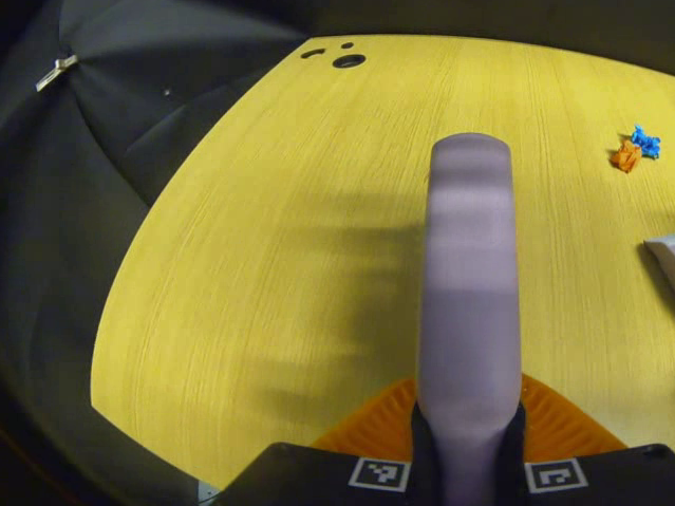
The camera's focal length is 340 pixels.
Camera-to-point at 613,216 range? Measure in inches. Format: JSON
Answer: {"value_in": 9.1}
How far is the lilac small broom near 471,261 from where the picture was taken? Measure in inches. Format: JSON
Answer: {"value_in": 4.5}
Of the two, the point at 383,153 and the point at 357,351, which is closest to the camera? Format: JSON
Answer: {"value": "point at 357,351"}
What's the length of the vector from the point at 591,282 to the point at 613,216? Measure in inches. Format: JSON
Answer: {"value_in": 3.5}
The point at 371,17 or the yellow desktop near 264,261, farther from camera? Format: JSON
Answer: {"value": "point at 371,17"}
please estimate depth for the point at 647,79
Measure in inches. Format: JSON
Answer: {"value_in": 12.3}
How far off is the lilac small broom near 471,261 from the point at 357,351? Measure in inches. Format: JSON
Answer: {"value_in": 6.2}
